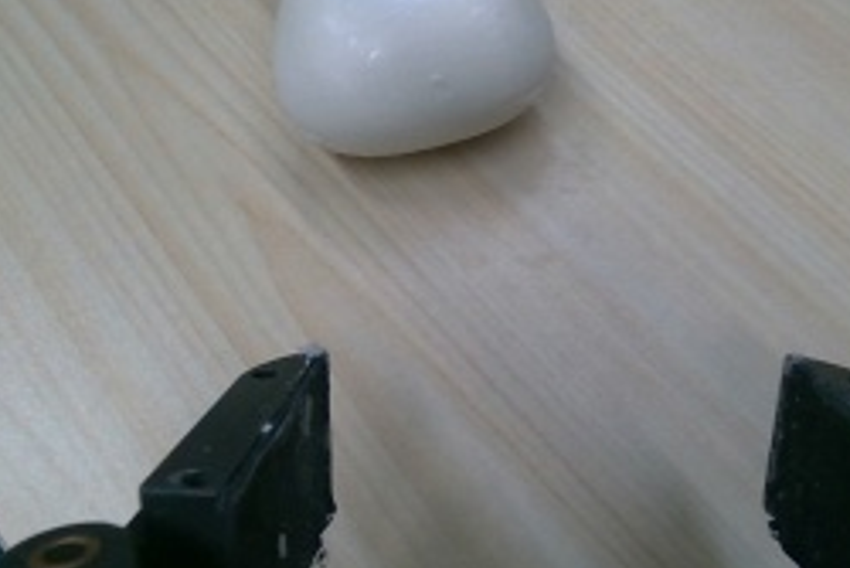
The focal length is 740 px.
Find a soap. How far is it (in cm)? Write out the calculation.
Position in the image: (409, 35)
Edges: (273, 47), (555, 47)
Span in the image = 555 - 273 = 282 px
True span ≈ 5.1 cm
Depth = focal length · true span / span in the image = 740 · 5.1 / 282 = 13.4 cm
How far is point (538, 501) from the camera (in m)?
0.127
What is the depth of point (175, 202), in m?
0.147
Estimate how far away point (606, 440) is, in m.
0.130
